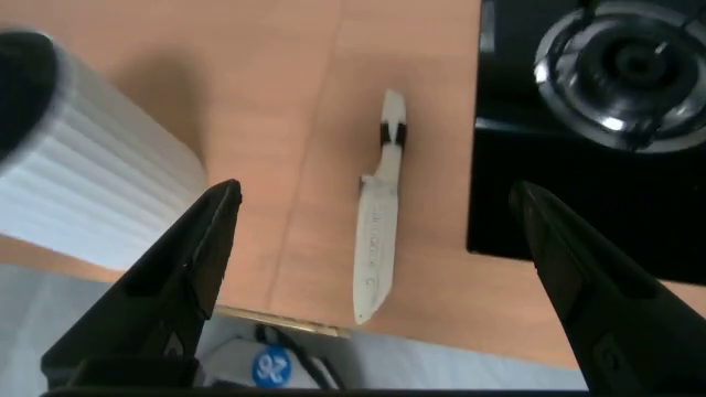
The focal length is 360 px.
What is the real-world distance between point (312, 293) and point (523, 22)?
44.2 centimetres

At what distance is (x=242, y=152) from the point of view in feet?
1.469

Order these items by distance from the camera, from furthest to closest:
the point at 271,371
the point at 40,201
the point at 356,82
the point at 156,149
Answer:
1. the point at 271,371
2. the point at 356,82
3. the point at 156,149
4. the point at 40,201

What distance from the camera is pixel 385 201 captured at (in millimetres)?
392

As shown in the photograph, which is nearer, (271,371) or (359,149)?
(359,149)

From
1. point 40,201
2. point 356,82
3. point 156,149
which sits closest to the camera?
point 40,201

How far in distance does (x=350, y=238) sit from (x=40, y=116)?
27.8 centimetres

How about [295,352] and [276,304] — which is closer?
[276,304]

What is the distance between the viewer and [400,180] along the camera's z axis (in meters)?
0.414

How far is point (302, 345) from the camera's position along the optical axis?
1.093 m

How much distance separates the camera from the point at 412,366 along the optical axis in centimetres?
105.7

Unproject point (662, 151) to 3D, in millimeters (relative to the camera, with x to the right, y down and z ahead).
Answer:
(344, -51, 396)

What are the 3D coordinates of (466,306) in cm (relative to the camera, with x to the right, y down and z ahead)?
(11.5, 10.9, 36.2)

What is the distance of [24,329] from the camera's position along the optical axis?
1.214m

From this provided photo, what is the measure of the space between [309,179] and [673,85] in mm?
431

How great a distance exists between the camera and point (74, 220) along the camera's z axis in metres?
0.281

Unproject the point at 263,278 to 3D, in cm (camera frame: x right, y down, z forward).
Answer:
(-9.5, 8.7, 38.9)

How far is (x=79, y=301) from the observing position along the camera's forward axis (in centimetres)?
123.7

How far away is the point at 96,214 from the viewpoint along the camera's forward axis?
294 mm

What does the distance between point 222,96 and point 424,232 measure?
1.045 ft

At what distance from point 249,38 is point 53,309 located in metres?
1.300

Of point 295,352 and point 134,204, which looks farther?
point 295,352

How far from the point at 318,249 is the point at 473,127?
233mm
